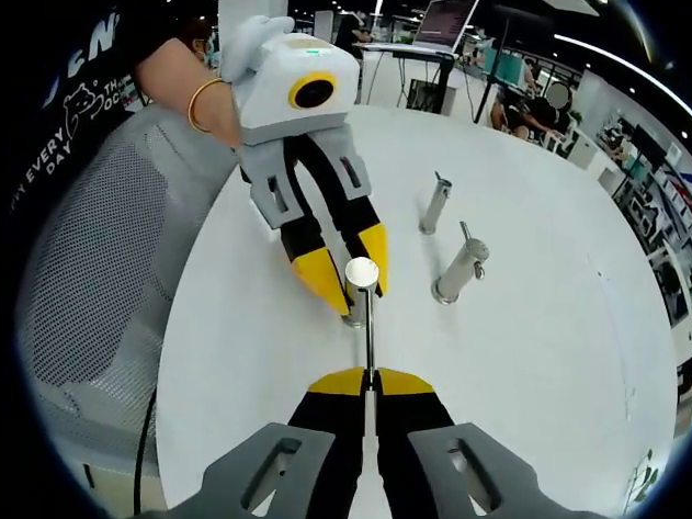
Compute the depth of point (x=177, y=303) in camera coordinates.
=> That's 18.3cm.
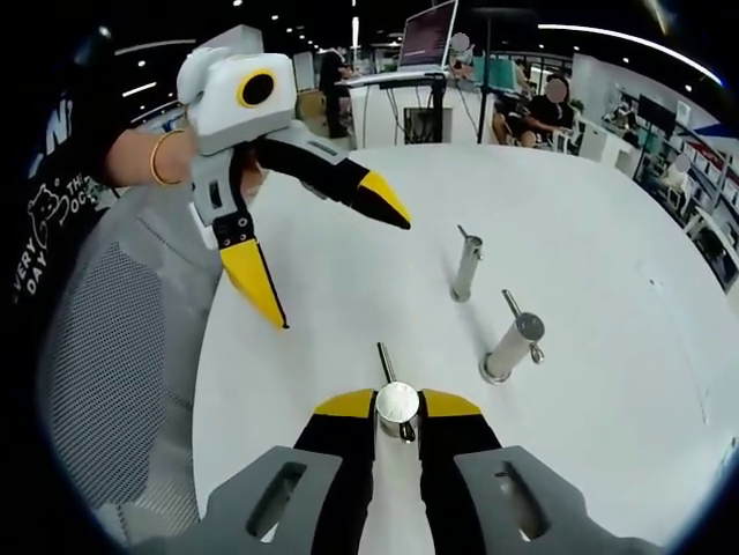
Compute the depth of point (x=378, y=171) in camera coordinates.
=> That's 40.0cm.
